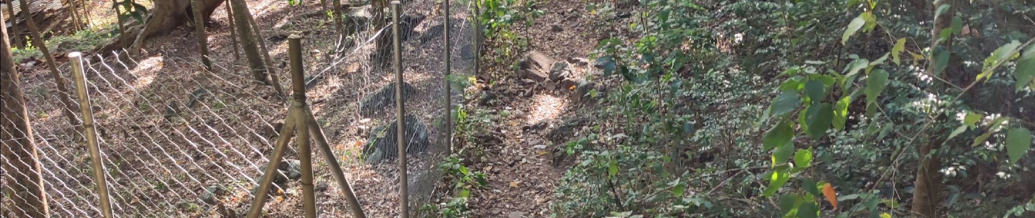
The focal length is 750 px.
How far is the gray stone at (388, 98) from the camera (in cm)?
395.5
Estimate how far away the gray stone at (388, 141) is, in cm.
401.6
